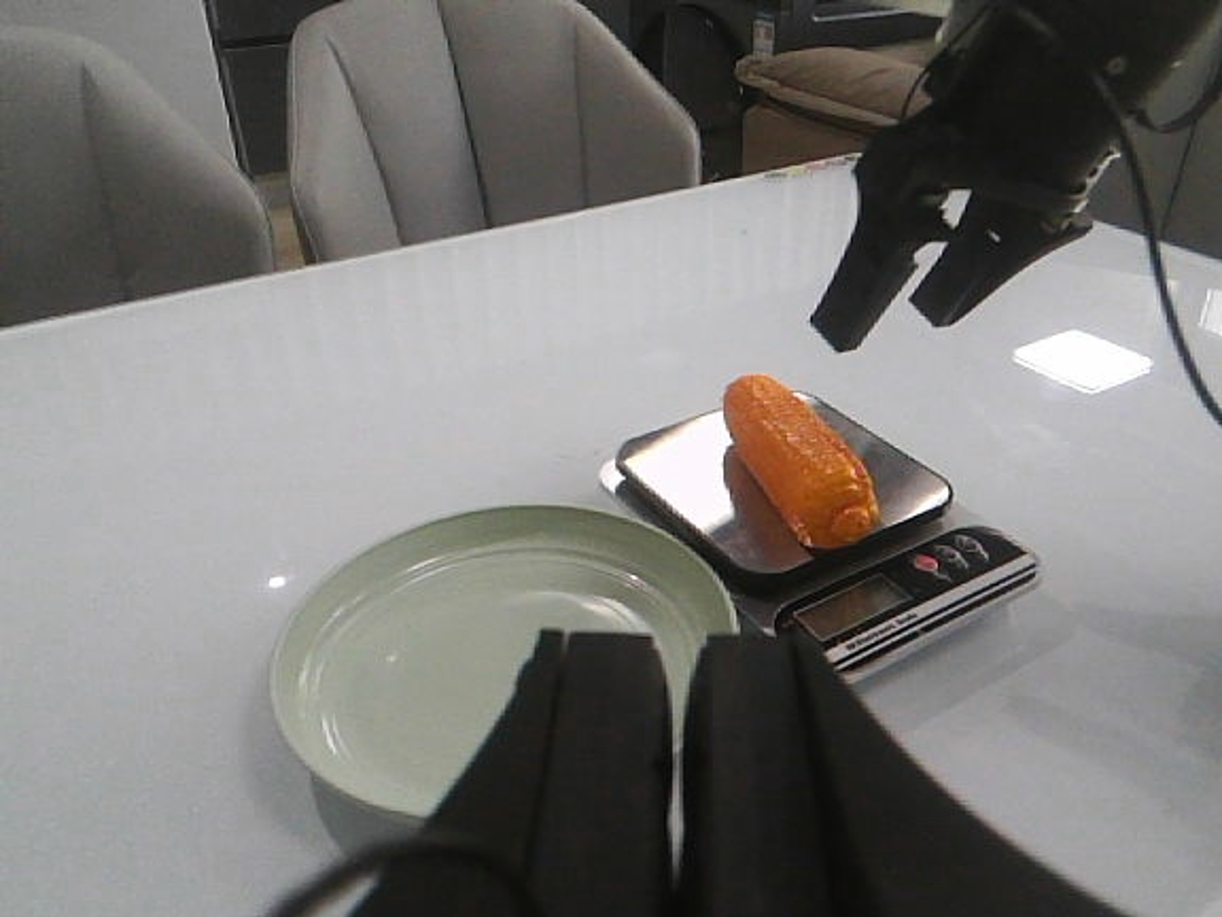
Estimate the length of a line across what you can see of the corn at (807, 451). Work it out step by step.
Physical size ≈ 4.6 cm
Edges: (760, 486), (837, 431)
Size in the image = sqrt((837 - 760)^2 + (486 - 431)^2) = 95 px
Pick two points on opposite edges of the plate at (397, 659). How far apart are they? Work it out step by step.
Physical size ≈ 19.4 cm
Edges: (279, 723), (708, 569)
Size in the image = sqrt((708 - 279)^2 + (723 - 569)^2) = 456 px
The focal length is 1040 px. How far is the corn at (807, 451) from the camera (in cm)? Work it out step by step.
Depth = focal length * physical size / size in the image = 1040 * 4.6 / 95 = 50.4 cm
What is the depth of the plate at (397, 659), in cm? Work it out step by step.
Depth = focal length * physical size / size in the image = 1040 * 19.4 / 456 = 44.2 cm
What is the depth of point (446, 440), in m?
0.650
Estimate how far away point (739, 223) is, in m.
0.983
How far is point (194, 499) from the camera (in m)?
0.593
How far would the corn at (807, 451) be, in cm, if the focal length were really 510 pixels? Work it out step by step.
Depth = focal length * physical size / size in the image = 510 * 4.6 / 95 = 24.7 cm
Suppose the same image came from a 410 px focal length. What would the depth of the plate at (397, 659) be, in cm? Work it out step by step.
Depth = focal length * physical size / size in the image = 410 * 19.4 / 456 = 17.4 cm
